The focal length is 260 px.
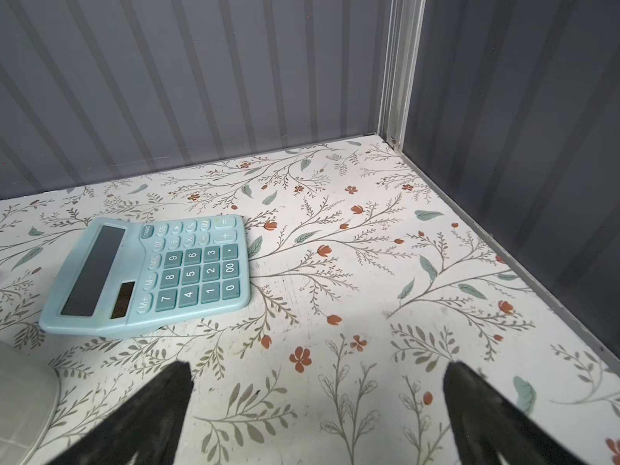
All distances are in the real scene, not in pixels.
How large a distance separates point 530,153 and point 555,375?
193 millimetres

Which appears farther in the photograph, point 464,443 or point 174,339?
point 174,339

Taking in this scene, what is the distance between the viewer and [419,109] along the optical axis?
1.368 feet

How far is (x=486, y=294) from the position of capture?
22.5 centimetres

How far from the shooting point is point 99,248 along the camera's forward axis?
0.246 m

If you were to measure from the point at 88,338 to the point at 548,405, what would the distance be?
345mm

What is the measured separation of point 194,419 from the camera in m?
0.180

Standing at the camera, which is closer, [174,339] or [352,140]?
[174,339]

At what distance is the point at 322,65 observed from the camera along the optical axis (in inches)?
16.06

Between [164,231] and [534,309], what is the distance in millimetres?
349

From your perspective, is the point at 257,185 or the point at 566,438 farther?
the point at 257,185

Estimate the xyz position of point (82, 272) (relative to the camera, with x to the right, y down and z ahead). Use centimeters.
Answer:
(-18.9, 3.1, 22.5)

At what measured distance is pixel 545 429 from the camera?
0.523 feet

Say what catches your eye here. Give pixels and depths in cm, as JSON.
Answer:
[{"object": "pale blue calculator", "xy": [153, 273], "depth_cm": 23.8}]

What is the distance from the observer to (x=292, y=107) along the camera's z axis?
1.439 feet

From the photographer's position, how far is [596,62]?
19.1cm

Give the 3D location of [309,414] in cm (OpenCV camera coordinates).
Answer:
(0.0, 11.3, 17.6)

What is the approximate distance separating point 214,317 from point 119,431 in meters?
0.168
